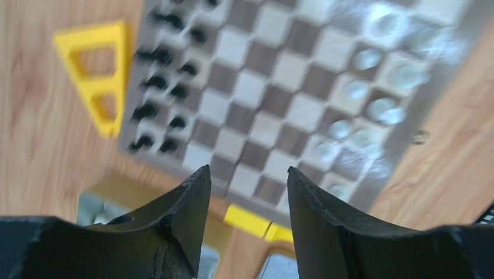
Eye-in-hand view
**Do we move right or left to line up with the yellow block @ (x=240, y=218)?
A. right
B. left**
B.

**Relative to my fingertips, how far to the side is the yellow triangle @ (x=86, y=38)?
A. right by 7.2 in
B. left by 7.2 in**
B.

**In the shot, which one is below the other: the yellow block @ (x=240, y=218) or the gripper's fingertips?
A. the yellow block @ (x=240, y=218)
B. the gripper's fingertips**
A.

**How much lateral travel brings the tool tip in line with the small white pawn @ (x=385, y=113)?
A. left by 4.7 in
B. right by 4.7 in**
B.

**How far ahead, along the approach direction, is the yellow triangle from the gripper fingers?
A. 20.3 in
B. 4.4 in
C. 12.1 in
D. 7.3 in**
D.

